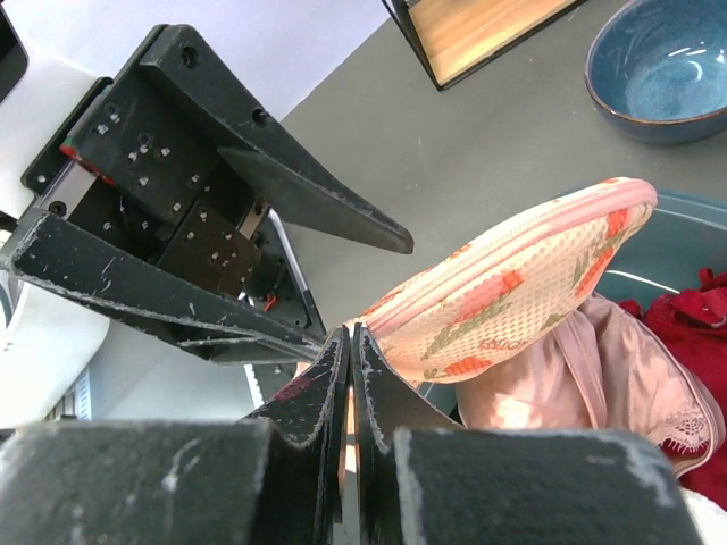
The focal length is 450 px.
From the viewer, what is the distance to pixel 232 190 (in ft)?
0.662

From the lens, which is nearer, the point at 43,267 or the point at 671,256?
the point at 43,267

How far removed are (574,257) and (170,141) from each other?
15.6 centimetres

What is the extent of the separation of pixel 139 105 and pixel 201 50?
30 millimetres

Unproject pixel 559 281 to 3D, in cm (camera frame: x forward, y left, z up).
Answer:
(15.9, -7.0, -0.2)

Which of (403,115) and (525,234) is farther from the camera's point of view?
(403,115)

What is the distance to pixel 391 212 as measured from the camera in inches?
21.17

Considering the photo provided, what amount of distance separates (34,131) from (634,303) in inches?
14.55

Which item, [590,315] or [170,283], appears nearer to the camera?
[170,283]

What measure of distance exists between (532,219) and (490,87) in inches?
16.85

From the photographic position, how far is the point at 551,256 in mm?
149

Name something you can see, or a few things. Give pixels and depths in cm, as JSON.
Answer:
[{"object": "pale pink lacy garment", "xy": [591, 374], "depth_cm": 28.1}]

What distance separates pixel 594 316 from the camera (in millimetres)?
300

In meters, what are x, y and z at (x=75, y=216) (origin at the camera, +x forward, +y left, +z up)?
(0.156, 0.102, 0.021)

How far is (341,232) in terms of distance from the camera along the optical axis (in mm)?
206

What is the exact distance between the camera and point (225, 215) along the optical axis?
0.201 m

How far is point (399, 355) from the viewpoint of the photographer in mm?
162

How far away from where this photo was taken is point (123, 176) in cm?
16.0
